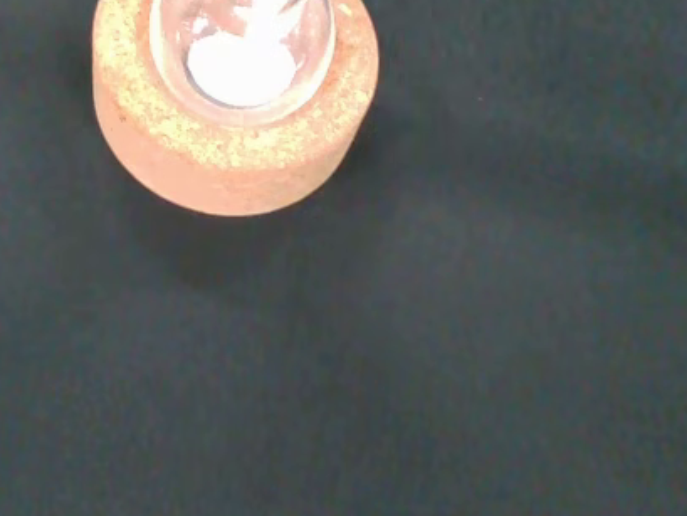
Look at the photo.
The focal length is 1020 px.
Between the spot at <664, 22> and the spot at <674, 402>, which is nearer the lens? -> Should be the spot at <674, 402>.
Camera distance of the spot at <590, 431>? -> Roughly 29 centimeters.
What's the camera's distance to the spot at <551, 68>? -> 34 centimeters from the camera.
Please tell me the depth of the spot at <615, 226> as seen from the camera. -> 32 centimeters or so.
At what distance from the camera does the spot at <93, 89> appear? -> About 28 centimeters.
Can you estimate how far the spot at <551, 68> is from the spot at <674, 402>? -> Roughly 11 centimeters.
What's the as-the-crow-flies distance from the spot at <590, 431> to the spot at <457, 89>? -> My estimate is 11 centimeters.
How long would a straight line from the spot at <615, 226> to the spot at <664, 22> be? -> Somewhere around 8 centimeters.
